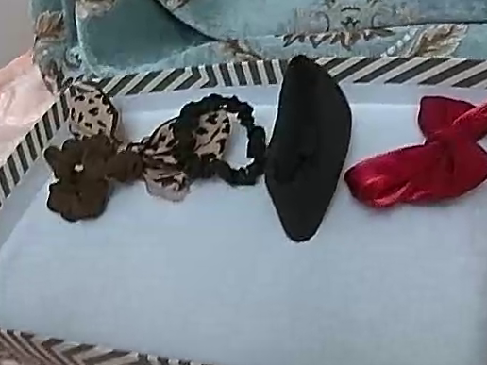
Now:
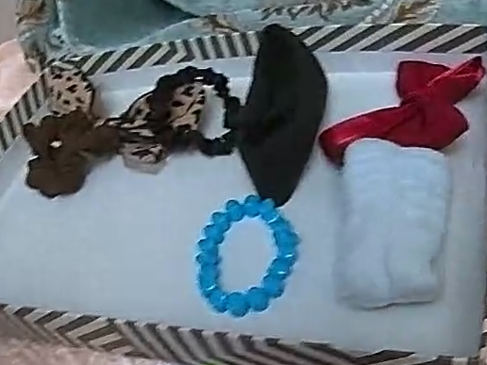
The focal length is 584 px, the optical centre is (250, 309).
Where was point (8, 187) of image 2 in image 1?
[27, 209]
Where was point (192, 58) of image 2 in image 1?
[214, 84]
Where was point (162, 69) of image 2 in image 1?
[186, 95]
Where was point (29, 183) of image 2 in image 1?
[50, 206]
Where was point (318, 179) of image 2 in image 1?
[343, 214]
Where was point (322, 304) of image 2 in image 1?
[350, 345]
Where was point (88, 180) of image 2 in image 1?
[110, 206]
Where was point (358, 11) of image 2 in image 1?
[380, 42]
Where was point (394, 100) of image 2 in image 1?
[419, 136]
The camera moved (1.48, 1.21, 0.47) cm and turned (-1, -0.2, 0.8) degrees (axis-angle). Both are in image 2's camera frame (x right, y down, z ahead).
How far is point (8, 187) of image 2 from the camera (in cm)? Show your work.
In image 1: (27, 209)
Lens distortion: too large to triangulate
Depth ≈ 38.8 cm
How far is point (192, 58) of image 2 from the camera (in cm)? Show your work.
In image 1: (214, 84)
Lens distortion: too large to triangulate
Depth ≈ 38.0 cm
